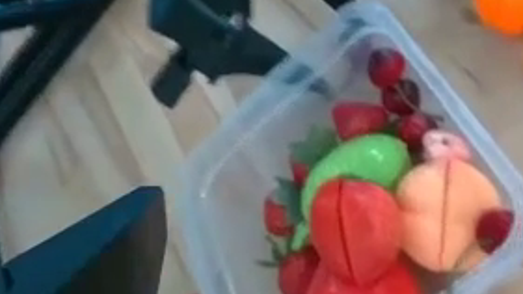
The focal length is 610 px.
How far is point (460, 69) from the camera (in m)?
0.360
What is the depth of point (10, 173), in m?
0.641
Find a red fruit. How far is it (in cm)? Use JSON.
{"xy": [356, 226], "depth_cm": 27.4}
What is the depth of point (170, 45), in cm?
54.8
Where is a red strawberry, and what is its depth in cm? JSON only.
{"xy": [360, 118], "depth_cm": 34.2}
